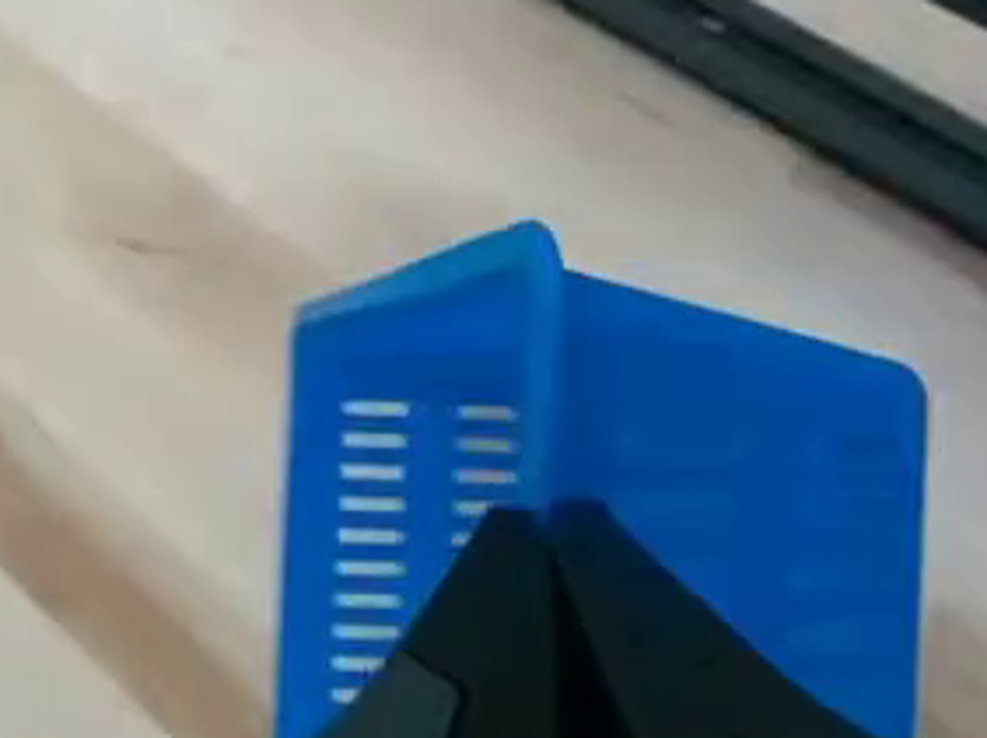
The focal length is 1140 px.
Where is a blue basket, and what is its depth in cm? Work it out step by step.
Pixel: (439, 403)
Edge pixels: (290, 492), (919, 512)
Span in pixels = √((919 − 290)² + (512 − 492)²) = 629 px
True span ≈ 9.0 cm
Distance from the camera = focal length × true span ÷ span in pixels = 1140 × 9.0 ÷ 629 = 16.3 cm
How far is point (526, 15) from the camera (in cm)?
31.0
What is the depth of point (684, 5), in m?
0.285
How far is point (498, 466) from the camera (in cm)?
16.3
